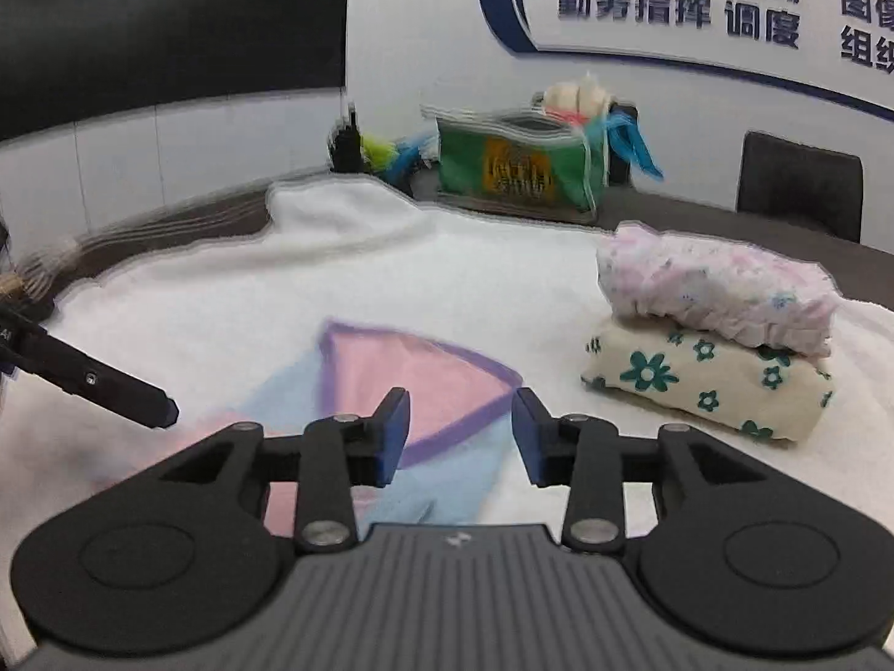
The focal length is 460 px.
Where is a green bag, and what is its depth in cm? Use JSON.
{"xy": [522, 162], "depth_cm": 69.9}
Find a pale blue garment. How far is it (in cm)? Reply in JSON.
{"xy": [443, 491], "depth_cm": 21.9}
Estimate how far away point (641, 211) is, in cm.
78.3
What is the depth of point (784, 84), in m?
1.80
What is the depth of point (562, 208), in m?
0.71
